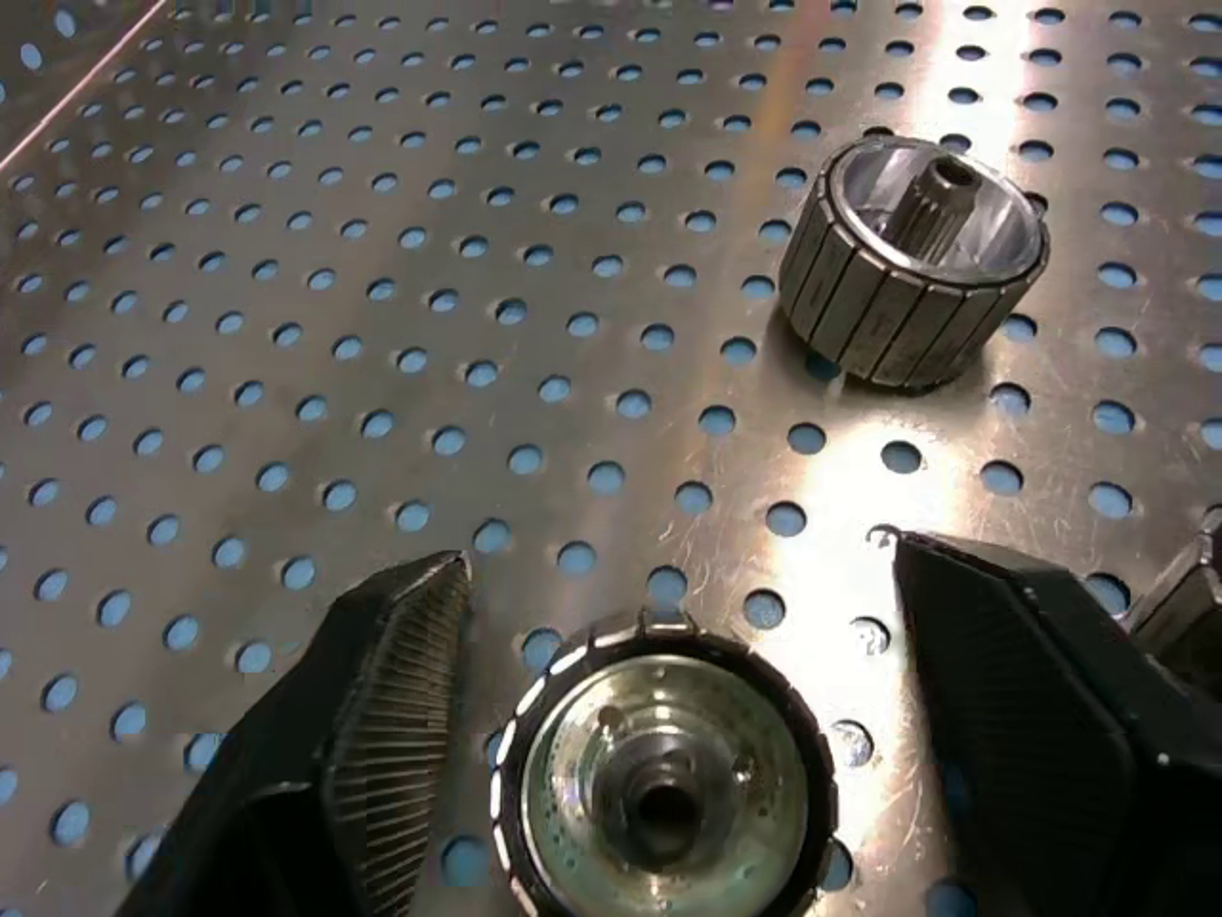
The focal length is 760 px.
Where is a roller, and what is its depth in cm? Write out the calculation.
Pixel: (665, 765)
Endpoints: (497, 764), (827, 764)
Size in pixels = 827 − 497 = 330 px
Physical size ≈ 3.7 cm
Depth = focal length × physical size ÷ size in pixels = 760 × 3.7 ÷ 330 = 8.5 cm
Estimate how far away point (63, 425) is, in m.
0.152
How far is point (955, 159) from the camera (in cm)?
11.4
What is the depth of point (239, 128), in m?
0.193
